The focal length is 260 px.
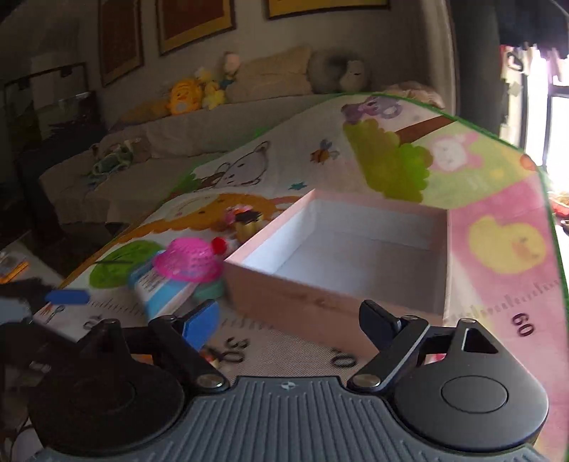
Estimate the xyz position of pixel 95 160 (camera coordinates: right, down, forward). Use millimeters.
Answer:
(-1649, -689, 1757)

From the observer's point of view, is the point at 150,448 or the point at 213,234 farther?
the point at 213,234

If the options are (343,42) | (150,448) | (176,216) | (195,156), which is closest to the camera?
(150,448)

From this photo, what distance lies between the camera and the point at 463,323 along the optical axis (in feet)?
0.258

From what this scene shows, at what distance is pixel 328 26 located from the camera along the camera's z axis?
1.068 m

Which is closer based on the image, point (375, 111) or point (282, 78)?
point (375, 111)

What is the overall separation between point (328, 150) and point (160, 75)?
1.763 meters

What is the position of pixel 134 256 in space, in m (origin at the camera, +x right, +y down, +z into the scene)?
(-0.260, 0.026, 0.397)

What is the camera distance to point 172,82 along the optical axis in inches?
61.09

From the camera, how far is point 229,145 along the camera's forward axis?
54.80 inches

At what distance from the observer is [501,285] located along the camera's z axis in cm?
23.9

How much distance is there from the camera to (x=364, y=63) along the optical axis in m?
1.102

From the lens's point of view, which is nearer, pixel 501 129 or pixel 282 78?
pixel 501 129

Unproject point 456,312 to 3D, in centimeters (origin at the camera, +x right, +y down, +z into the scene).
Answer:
(17.8, 7.7, 23.3)

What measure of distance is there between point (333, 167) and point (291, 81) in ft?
2.823

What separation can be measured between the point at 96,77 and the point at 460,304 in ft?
10.136

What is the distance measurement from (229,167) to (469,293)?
77.1cm

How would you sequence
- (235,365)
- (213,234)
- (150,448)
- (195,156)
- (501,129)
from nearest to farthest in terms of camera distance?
(150,448) < (235,365) < (213,234) < (501,129) < (195,156)

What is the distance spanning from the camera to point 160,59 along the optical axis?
147.9 centimetres

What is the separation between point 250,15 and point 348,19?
594 mm

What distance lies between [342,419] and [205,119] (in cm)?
160.3

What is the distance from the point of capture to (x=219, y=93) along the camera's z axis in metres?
1.318

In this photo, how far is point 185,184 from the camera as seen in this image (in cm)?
87.3
